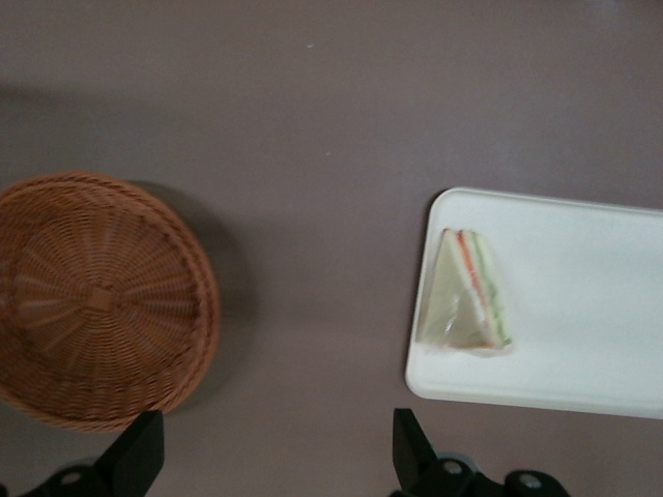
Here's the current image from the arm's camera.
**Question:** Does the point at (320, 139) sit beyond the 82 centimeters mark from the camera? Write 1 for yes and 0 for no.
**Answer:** 0

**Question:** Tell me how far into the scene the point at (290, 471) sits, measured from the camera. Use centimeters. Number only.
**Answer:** 52.9

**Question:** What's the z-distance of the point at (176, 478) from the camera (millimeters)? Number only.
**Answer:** 526

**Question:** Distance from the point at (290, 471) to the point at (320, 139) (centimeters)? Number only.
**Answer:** 42.8

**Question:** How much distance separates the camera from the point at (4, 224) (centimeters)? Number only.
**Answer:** 43.2

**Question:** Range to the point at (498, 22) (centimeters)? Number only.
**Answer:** 45.2

